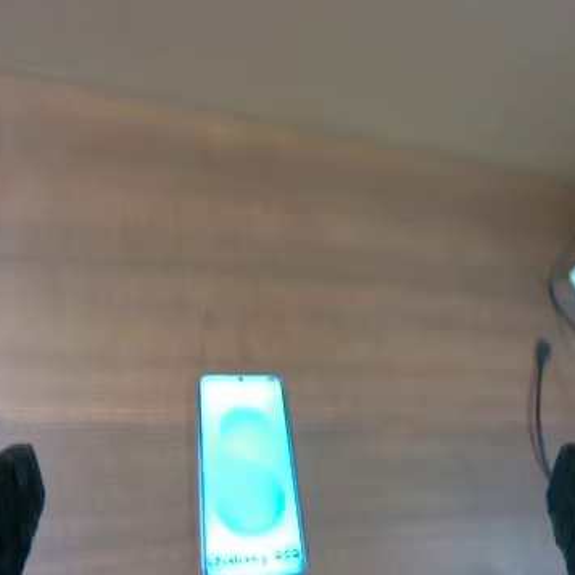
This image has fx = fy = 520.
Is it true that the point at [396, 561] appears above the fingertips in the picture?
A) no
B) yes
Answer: A) no
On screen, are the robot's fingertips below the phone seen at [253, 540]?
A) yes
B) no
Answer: B) no
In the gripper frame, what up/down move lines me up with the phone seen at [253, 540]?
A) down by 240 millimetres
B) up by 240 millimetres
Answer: A) down by 240 millimetres
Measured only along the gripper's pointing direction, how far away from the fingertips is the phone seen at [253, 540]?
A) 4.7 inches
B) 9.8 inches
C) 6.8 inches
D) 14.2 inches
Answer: C) 6.8 inches
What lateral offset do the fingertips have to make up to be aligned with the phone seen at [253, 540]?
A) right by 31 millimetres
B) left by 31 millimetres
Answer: B) left by 31 millimetres
